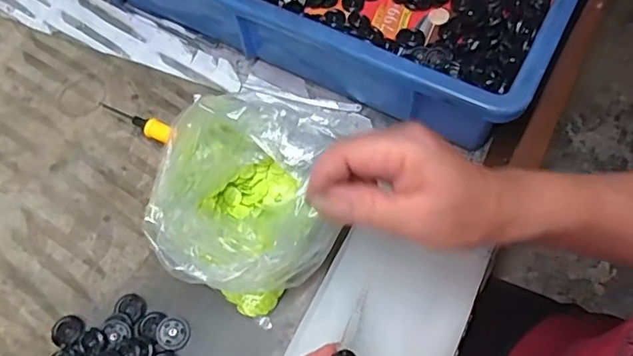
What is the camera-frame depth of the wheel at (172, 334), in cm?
34.1
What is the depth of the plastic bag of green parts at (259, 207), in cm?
35.7
